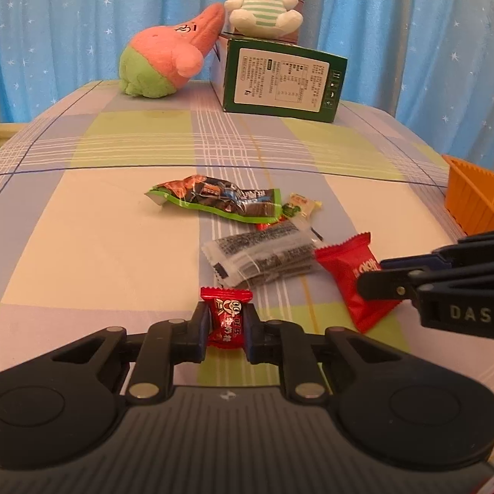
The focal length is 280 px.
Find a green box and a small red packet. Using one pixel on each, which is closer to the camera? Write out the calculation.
Green box: pixel (257, 76), depth: about 38.3 cm
Small red packet: pixel (225, 302), depth: about 14.8 cm
Comparison: 14.8 < 38.3
Answer: small red packet
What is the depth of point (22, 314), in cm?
15.0
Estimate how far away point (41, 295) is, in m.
0.163
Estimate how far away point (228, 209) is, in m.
0.226
